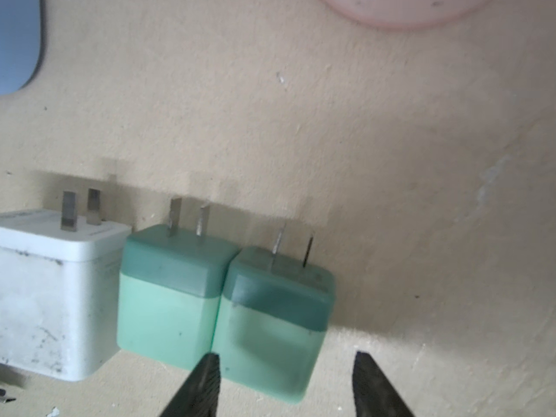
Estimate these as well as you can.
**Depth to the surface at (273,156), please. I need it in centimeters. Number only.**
12.4

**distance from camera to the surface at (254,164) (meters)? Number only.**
0.126

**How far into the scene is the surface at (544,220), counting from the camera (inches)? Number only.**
4.3

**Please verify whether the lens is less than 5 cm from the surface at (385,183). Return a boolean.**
false

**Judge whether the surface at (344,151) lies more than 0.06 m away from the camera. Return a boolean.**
true

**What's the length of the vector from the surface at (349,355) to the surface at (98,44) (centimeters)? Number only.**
17.1

